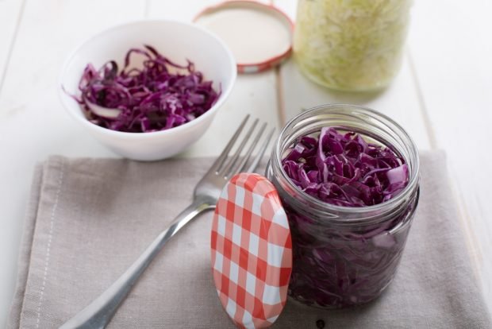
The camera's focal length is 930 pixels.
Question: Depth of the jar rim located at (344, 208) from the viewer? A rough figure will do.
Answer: About 48 cm.

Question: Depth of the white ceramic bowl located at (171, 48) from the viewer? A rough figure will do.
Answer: About 67 cm.

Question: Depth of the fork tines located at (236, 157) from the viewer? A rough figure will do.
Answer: About 60 cm.

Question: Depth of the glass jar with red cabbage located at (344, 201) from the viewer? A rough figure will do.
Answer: About 50 cm.

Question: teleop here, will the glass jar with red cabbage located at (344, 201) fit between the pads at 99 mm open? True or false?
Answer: True

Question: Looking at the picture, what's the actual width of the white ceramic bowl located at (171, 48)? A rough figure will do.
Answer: 12 cm wide.

